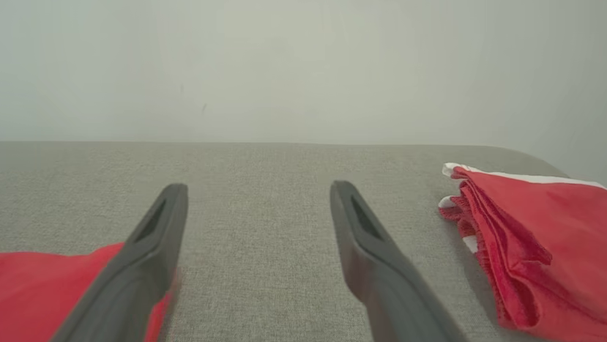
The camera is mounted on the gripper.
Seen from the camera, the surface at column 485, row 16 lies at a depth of 55 cm.
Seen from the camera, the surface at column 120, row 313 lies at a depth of 7 cm.
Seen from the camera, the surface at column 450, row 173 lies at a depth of 32 cm.
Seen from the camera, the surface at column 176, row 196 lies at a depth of 10 cm.
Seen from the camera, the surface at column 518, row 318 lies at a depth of 21 cm.
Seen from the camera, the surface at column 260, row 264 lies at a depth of 26 cm.
